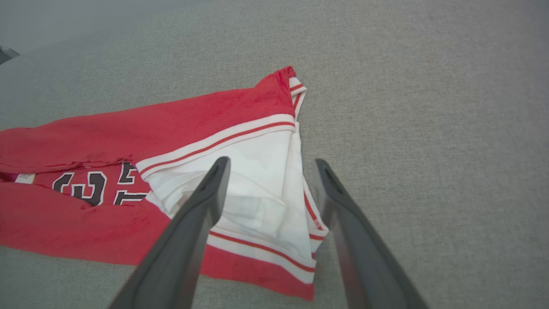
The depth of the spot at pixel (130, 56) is 30.2 centimetres.
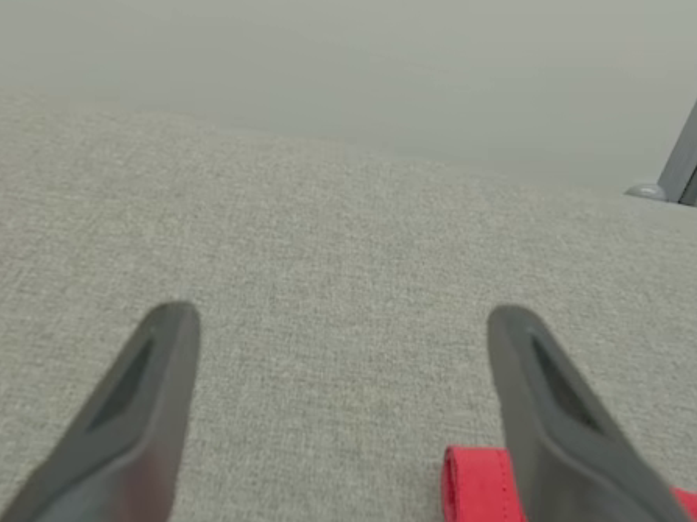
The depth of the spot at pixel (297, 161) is 36.3 centimetres.
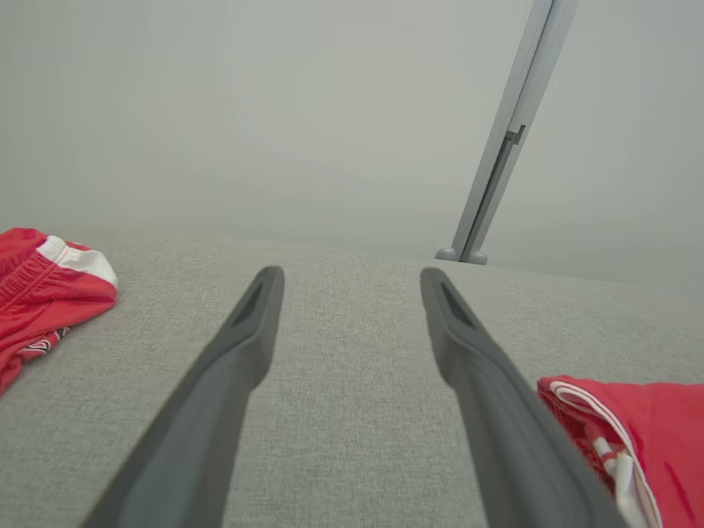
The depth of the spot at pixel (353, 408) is 23.2 centimetres.
